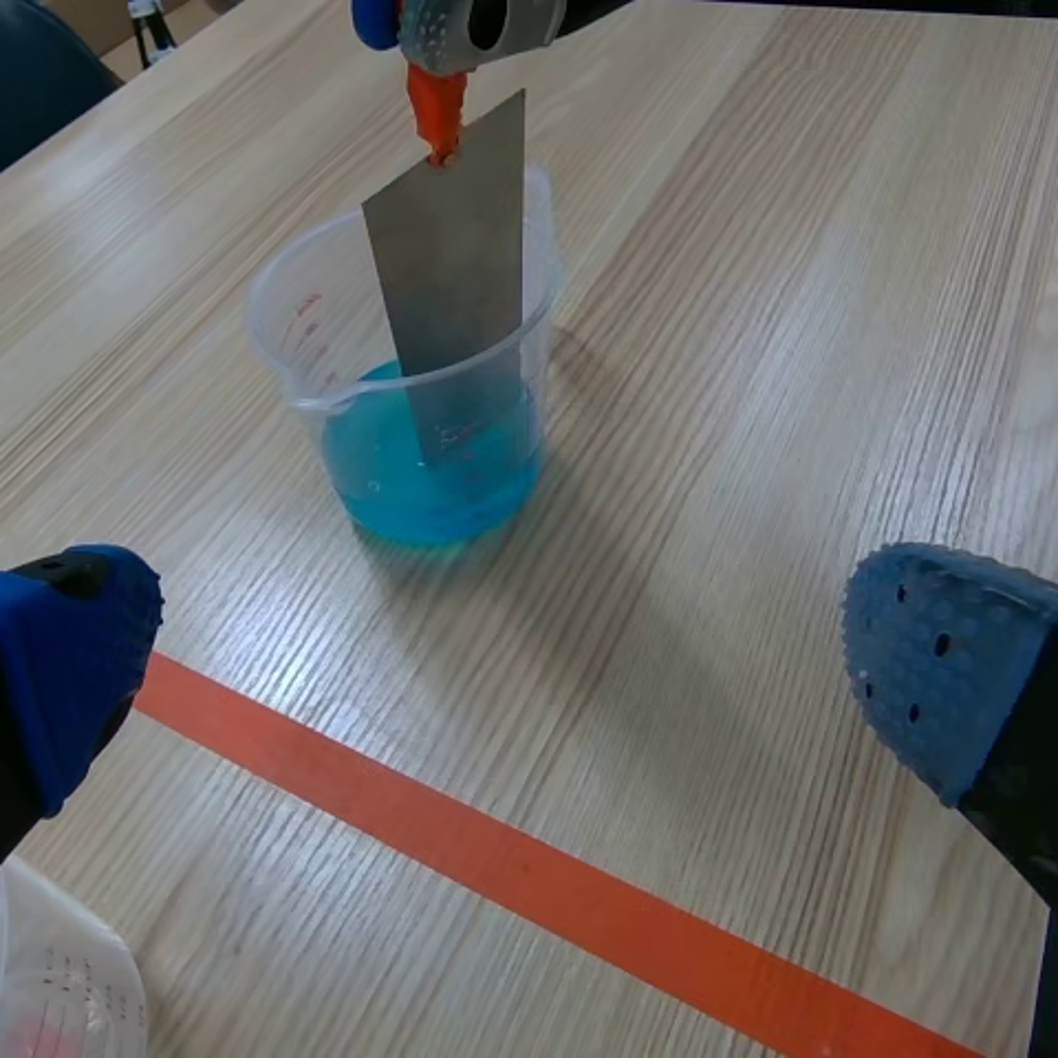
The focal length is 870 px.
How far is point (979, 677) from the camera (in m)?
0.08
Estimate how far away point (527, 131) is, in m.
0.47
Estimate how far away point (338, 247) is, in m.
0.28
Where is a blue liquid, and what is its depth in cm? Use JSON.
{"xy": [411, 501], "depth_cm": 27.5}
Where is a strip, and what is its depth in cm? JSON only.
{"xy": [759, 992], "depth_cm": 20.2}
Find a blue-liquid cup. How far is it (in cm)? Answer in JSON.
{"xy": [318, 318], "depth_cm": 29.0}
